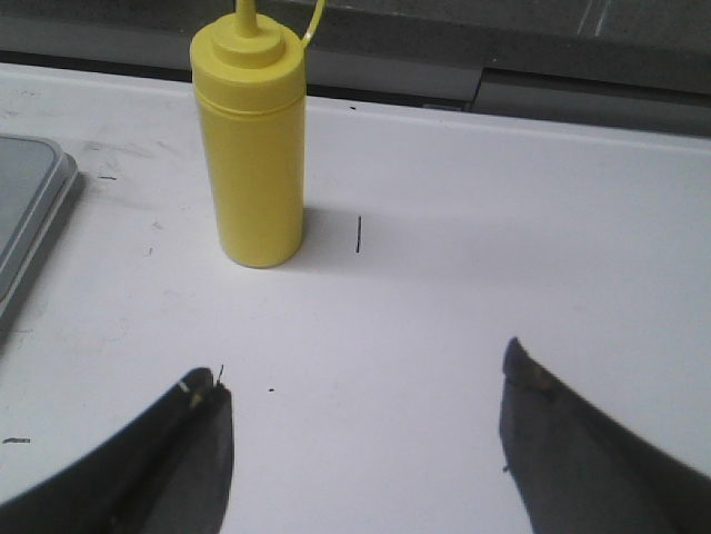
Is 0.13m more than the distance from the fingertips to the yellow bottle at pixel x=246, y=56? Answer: No.
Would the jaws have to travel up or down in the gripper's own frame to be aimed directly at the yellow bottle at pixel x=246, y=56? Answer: Up.
